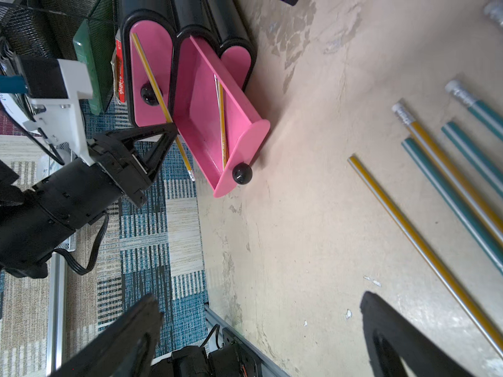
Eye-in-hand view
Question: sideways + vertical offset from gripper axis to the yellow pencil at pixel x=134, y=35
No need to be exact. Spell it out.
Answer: six inches left and five inches up

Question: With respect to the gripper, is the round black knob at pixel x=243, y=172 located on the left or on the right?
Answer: left

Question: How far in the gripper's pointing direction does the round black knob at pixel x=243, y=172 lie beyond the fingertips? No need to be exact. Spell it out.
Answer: nine inches

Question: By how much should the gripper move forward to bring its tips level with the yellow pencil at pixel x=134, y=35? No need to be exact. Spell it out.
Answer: ten inches

